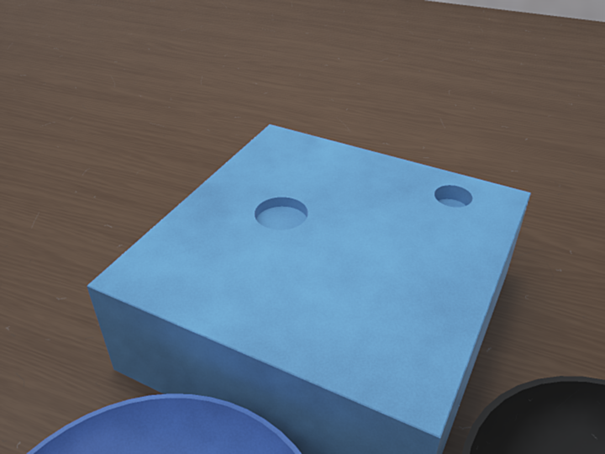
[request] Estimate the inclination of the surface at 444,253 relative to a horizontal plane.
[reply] approx. 0°
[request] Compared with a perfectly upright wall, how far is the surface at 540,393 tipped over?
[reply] approx. 17°
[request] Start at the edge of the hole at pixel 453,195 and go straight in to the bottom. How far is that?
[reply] approx. 1 centimetre
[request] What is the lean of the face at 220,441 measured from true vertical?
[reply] approx. 41°
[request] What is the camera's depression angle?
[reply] approx. 39°
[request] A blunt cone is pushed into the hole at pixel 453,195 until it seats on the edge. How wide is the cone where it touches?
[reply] approx. 2 centimetres
